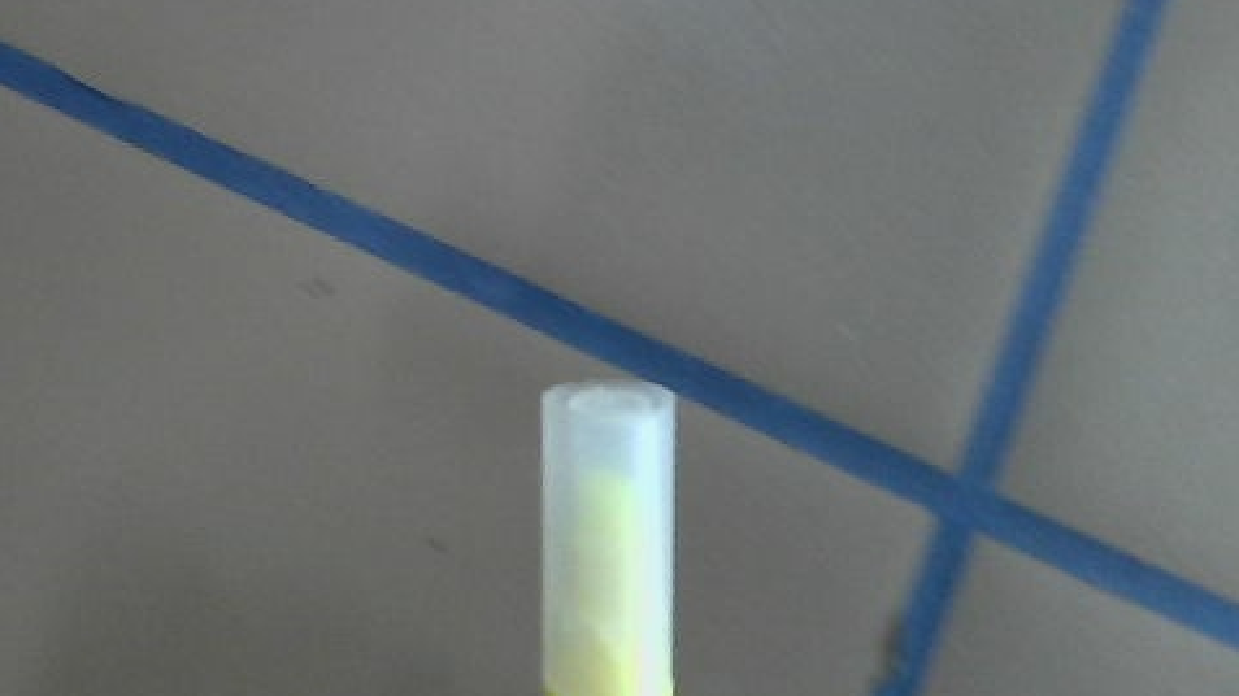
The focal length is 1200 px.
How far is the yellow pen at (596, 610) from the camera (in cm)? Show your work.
Real size ≈ 1.5 cm
Edge pixels: (544, 610), (671, 610)
Apparent size = 671 - 544 = 127 px
Depth = focal length * real size / apparent size = 1200 * 1.5 / 127 = 14.2 cm
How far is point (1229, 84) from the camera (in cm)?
30.9
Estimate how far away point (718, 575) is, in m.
0.288
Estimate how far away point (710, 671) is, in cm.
28.4
